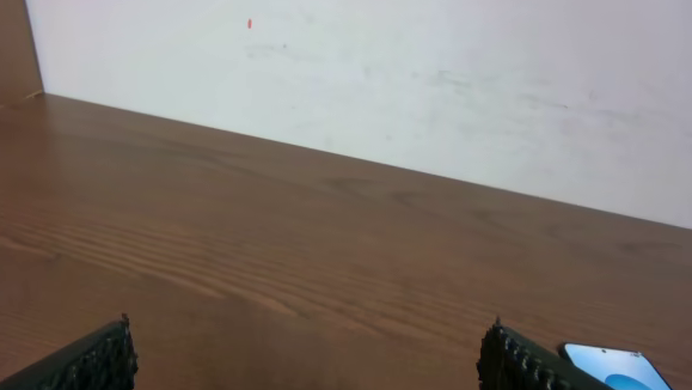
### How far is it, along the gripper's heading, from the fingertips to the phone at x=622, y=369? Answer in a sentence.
Ignoring sideways offset, the phone at x=622, y=369 is ahead of the fingertips along the gripper's axis by 15.5 cm.

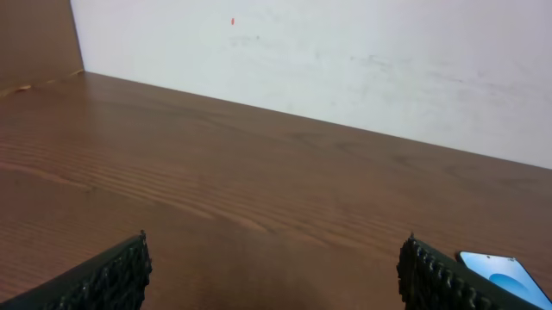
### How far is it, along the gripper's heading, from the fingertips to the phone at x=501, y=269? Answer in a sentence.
Ignoring sideways offset, the phone at x=501, y=269 is ahead of the fingertips along the gripper's axis by 15.5 cm.

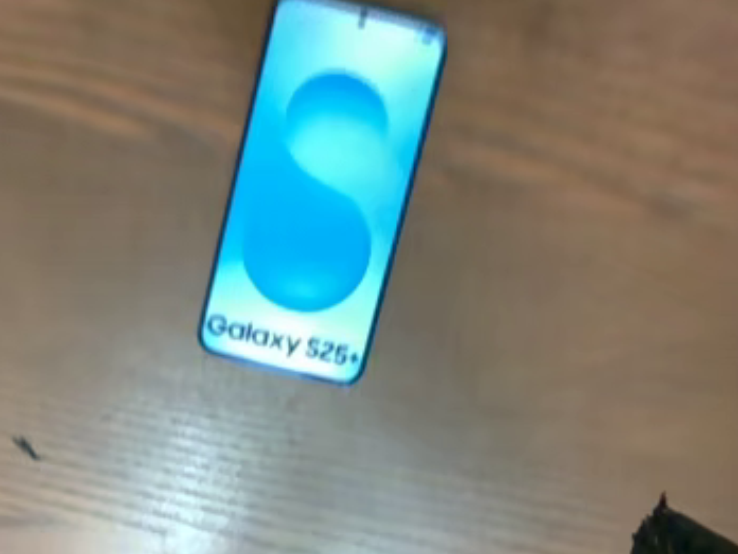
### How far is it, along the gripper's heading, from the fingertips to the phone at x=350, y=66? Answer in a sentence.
Ignoring sideways offset, the phone at x=350, y=66 is ahead of the fingertips along the gripper's axis by 23.0 cm.

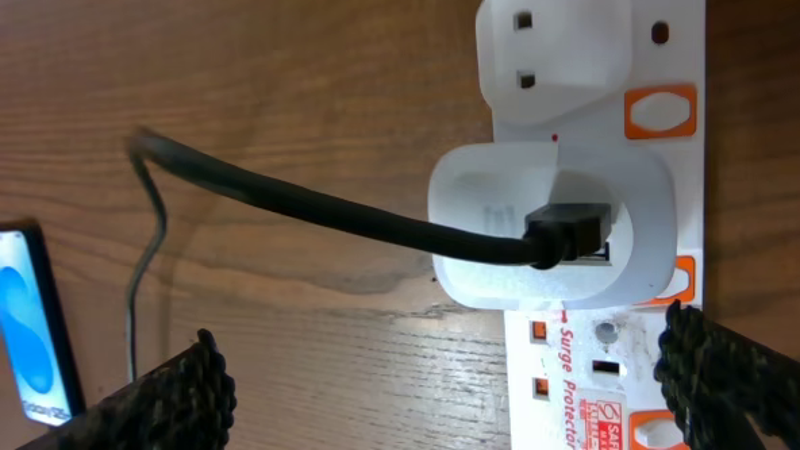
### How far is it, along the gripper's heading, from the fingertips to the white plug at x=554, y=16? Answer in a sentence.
Ignoring sideways offset, the white plug at x=554, y=16 is ahead of the fingertips along the gripper's axis by 7.5 cm.

